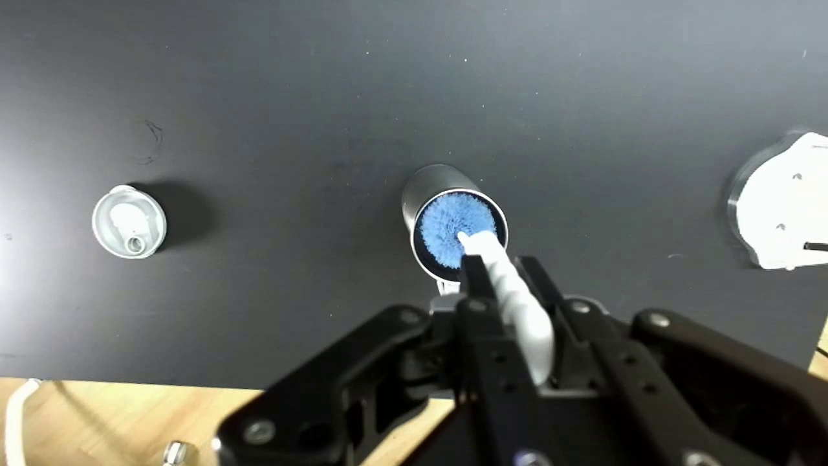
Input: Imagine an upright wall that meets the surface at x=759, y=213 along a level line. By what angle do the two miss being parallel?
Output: 88°
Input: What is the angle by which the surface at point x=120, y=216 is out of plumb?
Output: 83°
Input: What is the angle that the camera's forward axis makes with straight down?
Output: 16°
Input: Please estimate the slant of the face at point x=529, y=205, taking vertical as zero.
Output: 90°
